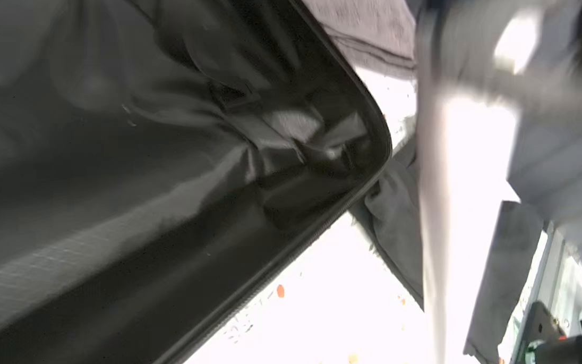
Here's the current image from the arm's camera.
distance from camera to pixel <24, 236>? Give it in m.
It's roughly 0.206 m from the lens.
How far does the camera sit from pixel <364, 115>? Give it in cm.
28.0 cm, roughly.
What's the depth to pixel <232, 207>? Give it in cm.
The depth is 27.3 cm.
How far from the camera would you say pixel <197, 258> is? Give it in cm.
23.8 cm.
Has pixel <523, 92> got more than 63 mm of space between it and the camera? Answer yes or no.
Yes.
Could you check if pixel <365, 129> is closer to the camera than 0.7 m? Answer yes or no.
Yes.
